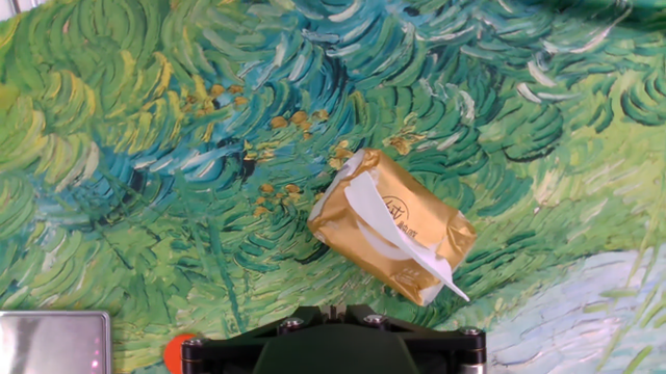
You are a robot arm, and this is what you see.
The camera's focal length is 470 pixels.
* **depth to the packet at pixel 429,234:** 16.0 in
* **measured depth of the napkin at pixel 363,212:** 15.1 in
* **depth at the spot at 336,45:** 18.0 in
